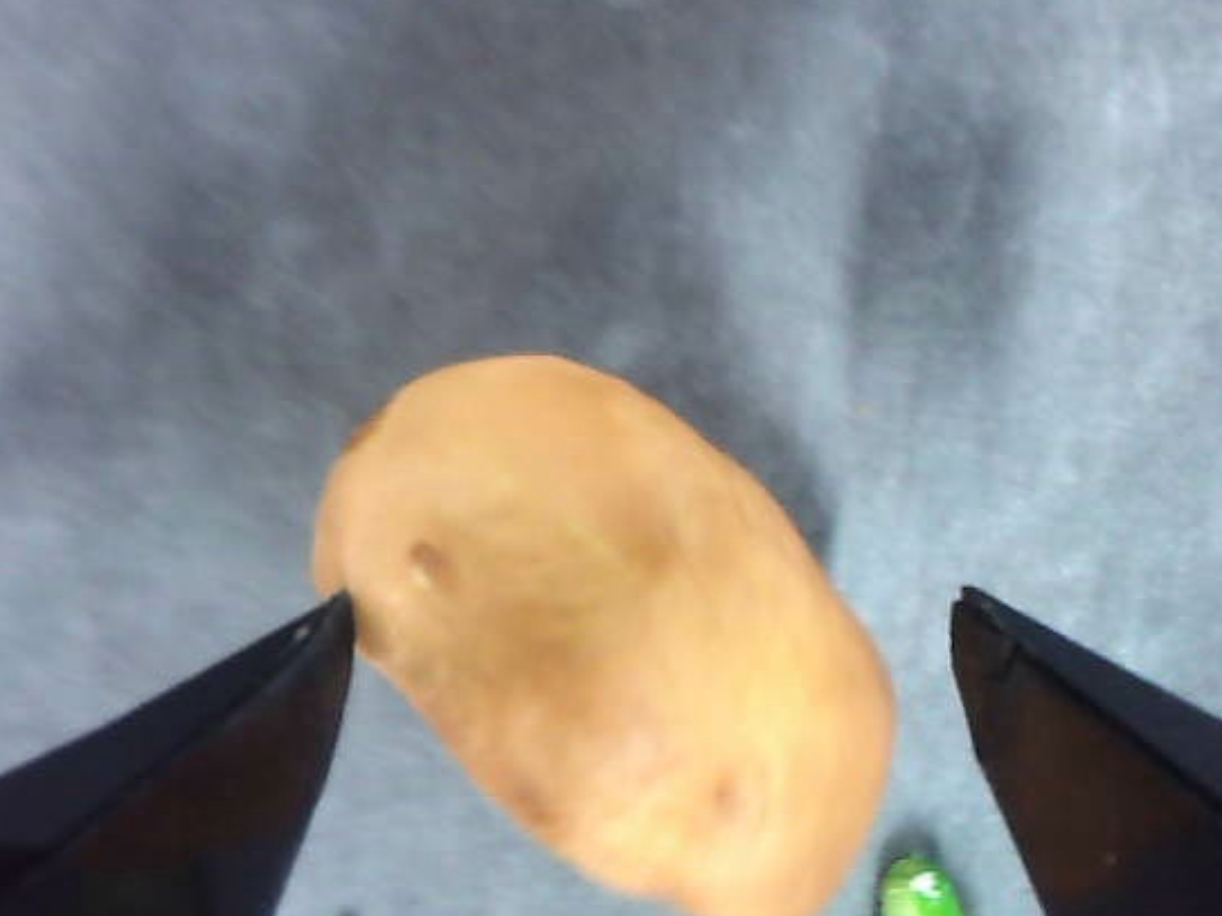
For a two-finger grasp, how wide is the skin? Write numbers in words.
Fifty-six millimetres.
What is the length of the skin at its widest or tallest, whichever is longer? Write numbers in words.
Ninety-seven millimetres.
What's the z-distance of the skin from the camera? Write numbers in words.
One hundred twenty-five millimetres.
